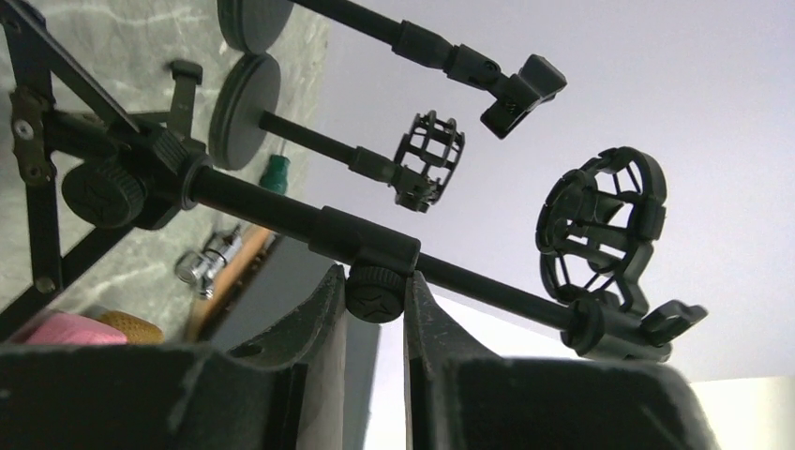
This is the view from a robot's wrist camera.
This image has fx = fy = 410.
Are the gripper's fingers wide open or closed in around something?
They are closed in around a round black knob.

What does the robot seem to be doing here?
Gripping or turning a stand's adjustment knob

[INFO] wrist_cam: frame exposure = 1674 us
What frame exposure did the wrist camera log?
The logged frame exposure was 1674 us.

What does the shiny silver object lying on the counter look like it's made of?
It looks like it's made of metal.

